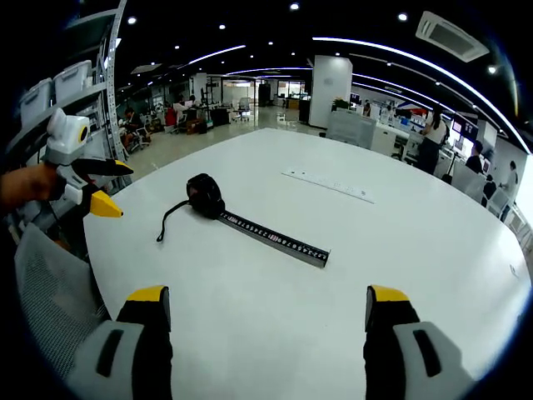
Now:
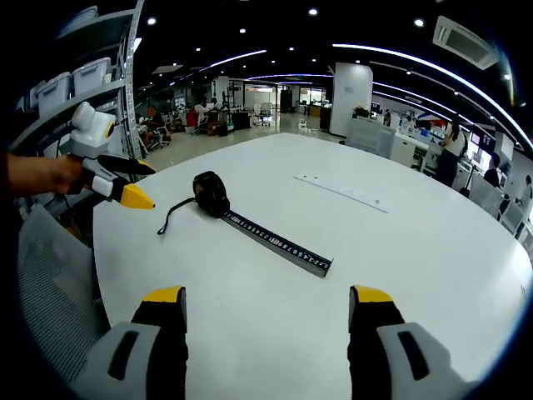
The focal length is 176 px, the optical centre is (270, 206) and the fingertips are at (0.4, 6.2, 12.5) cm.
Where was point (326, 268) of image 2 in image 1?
[324, 259]
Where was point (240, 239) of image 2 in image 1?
[238, 238]
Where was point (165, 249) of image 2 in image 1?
[164, 255]
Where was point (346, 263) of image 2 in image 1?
[342, 254]
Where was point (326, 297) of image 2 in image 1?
[323, 287]
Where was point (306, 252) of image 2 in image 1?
[305, 245]
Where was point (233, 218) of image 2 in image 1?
[230, 219]
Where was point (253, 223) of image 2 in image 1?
[251, 222]
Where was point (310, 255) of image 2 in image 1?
[308, 248]
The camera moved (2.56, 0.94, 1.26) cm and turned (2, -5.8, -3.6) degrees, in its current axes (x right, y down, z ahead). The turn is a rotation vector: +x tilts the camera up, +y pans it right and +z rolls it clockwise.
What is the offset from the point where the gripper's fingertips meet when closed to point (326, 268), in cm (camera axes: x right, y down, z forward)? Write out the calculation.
In image 1: (324, 259)
Lens distortion: small
With the camera's turn undone = (324, 259) rotated by (-2, 5.8, 3.6) degrees = (341, 272)
Disparity in x = 341 - 326 = 15 px
Pixels from centre = 341 - 270 = 71 px
Depth = (focal length · move right - pixels from centre · move ahead) / disparity = (176 · 2.56 - 71 · 1.26) / 15 = (450.56 - 89.46) / 15 = 361.1 / 15 = 24.1 cm
Right of the camera ≈ 8.3 cm
Down from the camera ≈ 9.2 cm
From the fingertips = (right, down, depth) - fingertips = (8.3, 9.2, 24.1) - (0.4, 6.2, 12.5) = (7.9, 3.0, 11.6) cm
Between the fingers? no
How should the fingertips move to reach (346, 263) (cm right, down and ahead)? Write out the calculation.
In image 1: (342, 254)
Lens distortion: too large to triangulate
Estimated depth ≈ 26.8 cm
Right of the camera ≈ 13.0 cm
Down from the camera ≈ 9.7 cm
From the fingertips = (right, down, depth) - fingertips = (13.0, 9.7, 26.8) - (0.4, 6.2, 12.5) = (12.6, 3.5, 14.3) cm
Between the fingers? no
